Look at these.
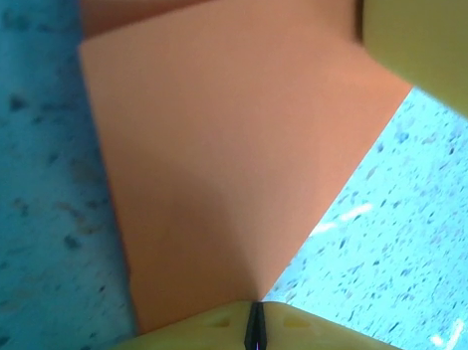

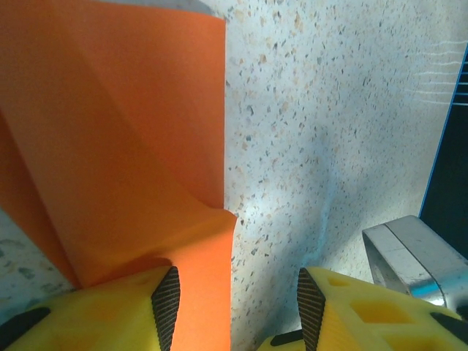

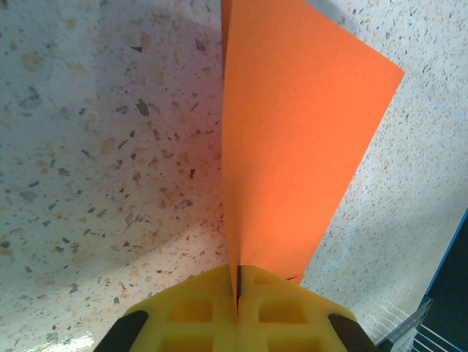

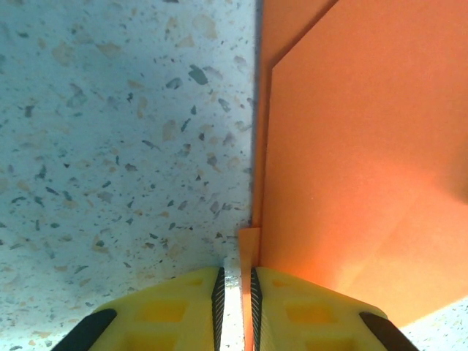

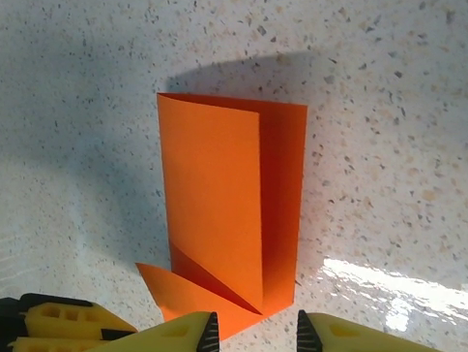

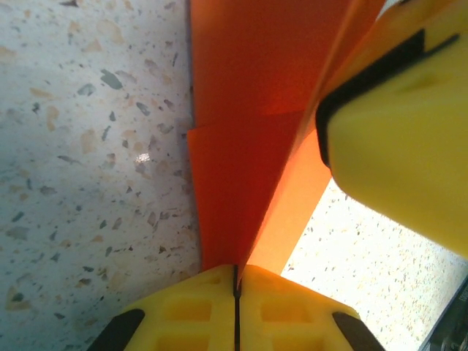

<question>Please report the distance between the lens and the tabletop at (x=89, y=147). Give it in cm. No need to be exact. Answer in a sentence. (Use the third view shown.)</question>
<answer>It's 8 cm away.</answer>
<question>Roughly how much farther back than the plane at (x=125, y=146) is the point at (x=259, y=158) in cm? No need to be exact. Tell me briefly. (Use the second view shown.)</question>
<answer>by 4 cm</answer>
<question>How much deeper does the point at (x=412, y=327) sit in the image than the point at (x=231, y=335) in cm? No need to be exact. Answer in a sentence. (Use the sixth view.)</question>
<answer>It's 19 cm deeper.</answer>
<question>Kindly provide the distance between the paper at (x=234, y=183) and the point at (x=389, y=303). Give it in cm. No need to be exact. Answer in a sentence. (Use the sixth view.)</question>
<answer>It's about 18 cm.</answer>
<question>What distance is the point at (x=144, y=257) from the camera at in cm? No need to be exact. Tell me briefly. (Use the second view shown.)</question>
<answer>Approximately 9 cm.</answer>
